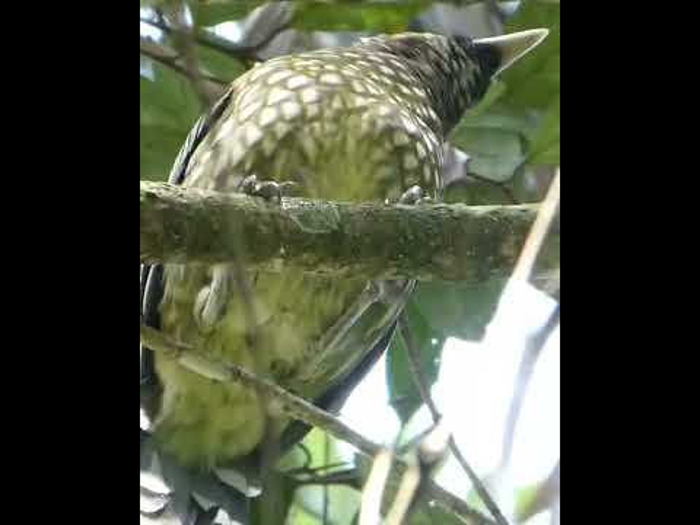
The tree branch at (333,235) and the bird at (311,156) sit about 9.3 centimeters from each other.
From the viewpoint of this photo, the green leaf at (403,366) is 81.6 centimeters away.
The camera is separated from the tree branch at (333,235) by 73.1 centimeters.
